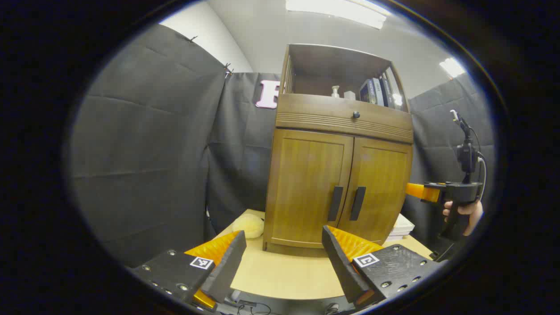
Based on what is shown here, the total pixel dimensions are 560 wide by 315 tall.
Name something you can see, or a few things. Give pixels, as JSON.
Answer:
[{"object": "tabletop", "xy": [281, 274]}]

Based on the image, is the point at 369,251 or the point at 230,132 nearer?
the point at 369,251

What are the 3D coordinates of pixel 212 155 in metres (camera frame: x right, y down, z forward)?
(-0.404, -0.017, 0.790)

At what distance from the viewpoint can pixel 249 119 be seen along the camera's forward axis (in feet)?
2.59

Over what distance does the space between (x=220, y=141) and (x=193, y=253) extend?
79.7 cm

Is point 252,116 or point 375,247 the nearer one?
point 375,247

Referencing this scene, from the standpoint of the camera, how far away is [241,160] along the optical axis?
78.3 cm

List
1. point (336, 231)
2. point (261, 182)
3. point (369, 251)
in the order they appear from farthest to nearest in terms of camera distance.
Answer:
point (261, 182), point (336, 231), point (369, 251)

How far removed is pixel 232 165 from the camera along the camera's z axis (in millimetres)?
784

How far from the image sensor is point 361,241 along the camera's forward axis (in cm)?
8.4

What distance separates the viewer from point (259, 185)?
0.78 meters

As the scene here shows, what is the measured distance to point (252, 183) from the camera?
2.555ft

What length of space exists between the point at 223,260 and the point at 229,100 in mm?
916

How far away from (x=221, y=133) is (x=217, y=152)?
13.5cm

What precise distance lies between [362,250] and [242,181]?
0.77 metres

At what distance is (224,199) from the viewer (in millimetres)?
787

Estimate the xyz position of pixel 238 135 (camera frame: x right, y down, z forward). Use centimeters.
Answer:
(-23.6, -14.4, 78.7)

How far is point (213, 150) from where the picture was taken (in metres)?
0.79
